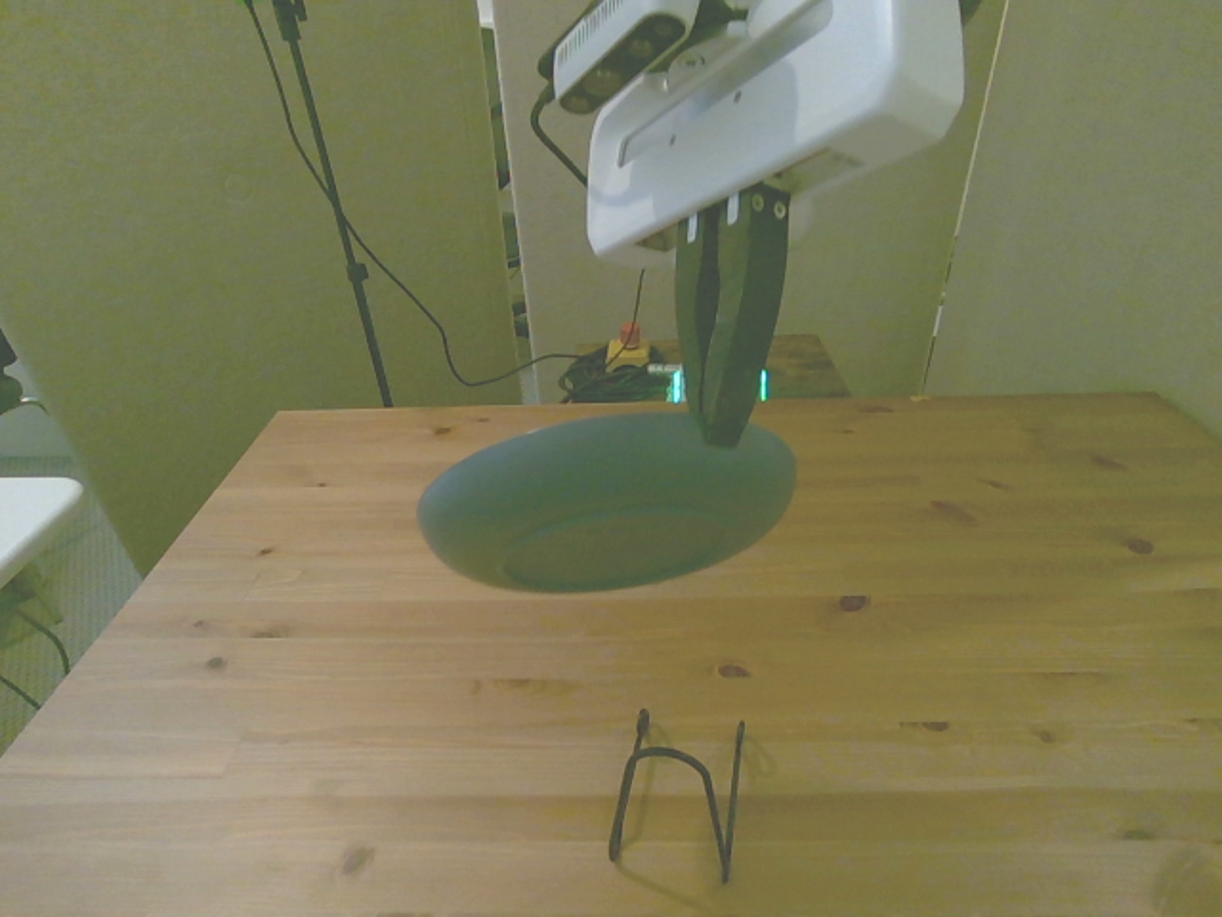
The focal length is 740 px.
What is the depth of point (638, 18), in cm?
31.9
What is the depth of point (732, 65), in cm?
29.9
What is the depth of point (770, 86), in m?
0.274
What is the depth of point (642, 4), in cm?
31.4
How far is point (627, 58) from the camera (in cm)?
34.0
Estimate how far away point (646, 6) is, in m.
0.312
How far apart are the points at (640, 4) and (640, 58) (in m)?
0.025
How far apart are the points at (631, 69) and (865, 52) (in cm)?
14.4
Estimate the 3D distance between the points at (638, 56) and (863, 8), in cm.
12.8
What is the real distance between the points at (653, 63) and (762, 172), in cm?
10.6
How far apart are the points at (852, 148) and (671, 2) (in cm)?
10.7
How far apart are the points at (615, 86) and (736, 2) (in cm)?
8.4
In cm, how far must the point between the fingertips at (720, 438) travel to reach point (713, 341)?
4.1
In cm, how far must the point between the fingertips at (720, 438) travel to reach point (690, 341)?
4.4
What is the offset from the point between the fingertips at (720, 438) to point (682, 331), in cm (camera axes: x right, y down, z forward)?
-1.5, -4.7, 1.0
